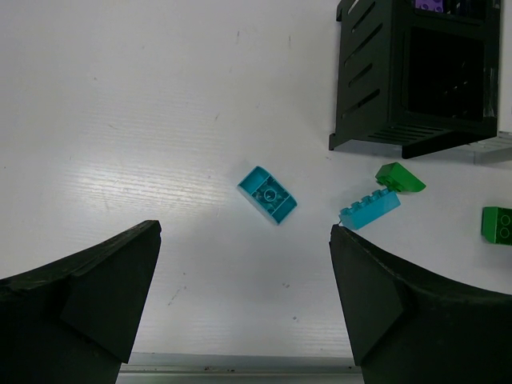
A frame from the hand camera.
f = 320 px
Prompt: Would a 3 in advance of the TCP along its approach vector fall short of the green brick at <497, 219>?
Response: yes

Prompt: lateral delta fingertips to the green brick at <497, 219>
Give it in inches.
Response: 12.3 in right

